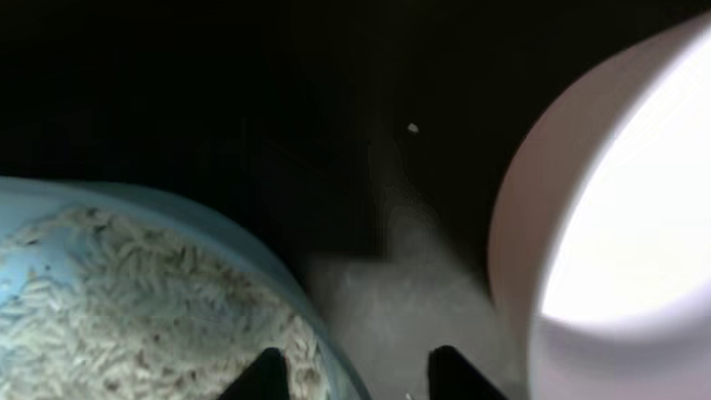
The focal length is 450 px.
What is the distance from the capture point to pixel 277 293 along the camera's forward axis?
0.104 meters

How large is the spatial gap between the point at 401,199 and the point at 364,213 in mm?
10

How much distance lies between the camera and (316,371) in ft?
0.352

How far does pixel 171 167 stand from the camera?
0.105 metres

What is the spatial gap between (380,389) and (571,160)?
0.278 ft

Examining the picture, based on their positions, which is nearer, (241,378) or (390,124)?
(241,378)

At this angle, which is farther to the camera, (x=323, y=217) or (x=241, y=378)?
(x=323, y=217)

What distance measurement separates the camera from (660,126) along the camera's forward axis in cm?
11.5

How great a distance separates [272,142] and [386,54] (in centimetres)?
3.4

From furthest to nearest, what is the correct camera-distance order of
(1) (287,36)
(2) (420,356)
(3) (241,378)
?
(2) (420,356)
(1) (287,36)
(3) (241,378)

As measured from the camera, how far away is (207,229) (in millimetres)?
103

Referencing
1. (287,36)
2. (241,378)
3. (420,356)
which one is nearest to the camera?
(241,378)

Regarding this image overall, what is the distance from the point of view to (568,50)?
11.0 centimetres

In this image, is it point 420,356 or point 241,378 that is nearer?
point 241,378

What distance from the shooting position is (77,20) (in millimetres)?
94

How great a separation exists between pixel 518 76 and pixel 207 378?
0.341ft

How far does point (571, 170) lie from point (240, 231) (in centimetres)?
7.4

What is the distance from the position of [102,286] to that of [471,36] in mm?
105

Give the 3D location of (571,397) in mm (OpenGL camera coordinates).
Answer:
(54, -49, -110)

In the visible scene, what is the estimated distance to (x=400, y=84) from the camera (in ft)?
0.350

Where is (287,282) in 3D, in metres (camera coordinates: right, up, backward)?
(-0.017, -0.020, -0.108)

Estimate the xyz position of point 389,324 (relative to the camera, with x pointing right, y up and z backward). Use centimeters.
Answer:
(0.9, -3.5, -12.3)

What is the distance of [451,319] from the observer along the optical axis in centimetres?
12.5
